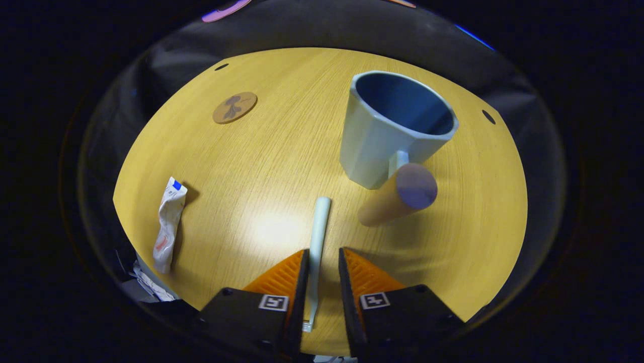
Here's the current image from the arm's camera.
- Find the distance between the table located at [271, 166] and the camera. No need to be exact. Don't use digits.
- Eighteen centimetres
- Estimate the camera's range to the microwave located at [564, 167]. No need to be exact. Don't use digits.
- Not in frame
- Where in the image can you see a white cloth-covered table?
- No white cloth-covered table visible
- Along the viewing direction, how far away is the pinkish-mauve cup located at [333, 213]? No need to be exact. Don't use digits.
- No pinkish-mauve cup in this image
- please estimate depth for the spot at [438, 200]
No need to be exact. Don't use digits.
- Sixteen centimetres
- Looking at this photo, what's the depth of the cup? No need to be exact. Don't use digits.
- Seven centimetres
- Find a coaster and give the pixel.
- [234, 107]
